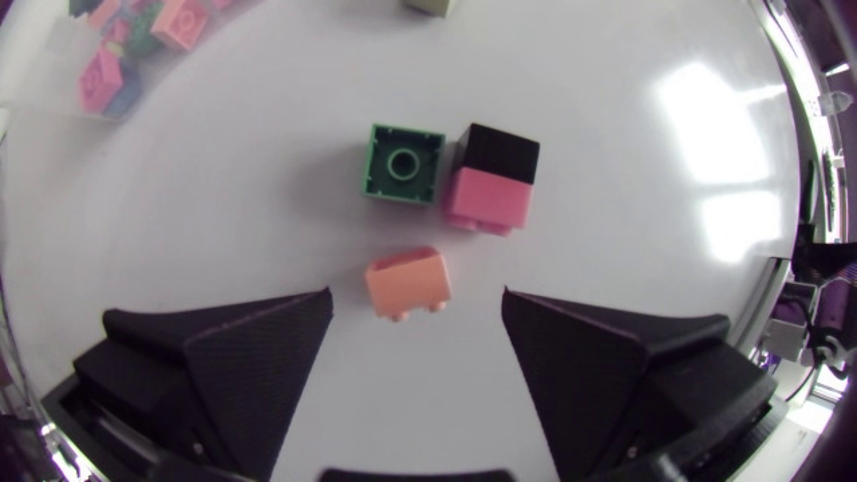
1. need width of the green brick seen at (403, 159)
3.1 cm
